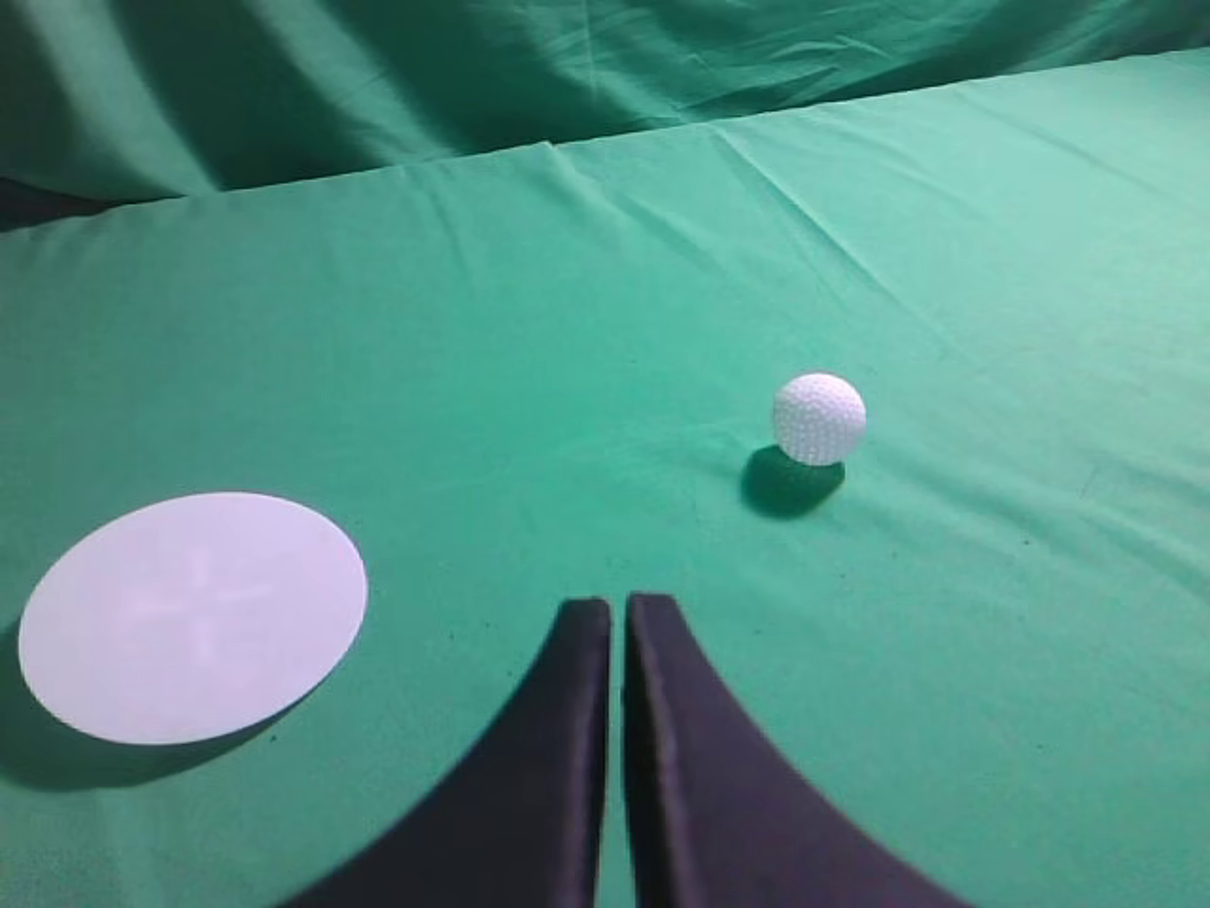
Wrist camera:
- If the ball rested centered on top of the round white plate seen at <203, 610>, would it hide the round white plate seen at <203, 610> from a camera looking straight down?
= no
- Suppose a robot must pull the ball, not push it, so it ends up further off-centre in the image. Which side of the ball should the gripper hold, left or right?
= right
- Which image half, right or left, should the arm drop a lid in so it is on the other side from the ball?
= left
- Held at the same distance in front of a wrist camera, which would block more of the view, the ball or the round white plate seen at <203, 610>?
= the round white plate
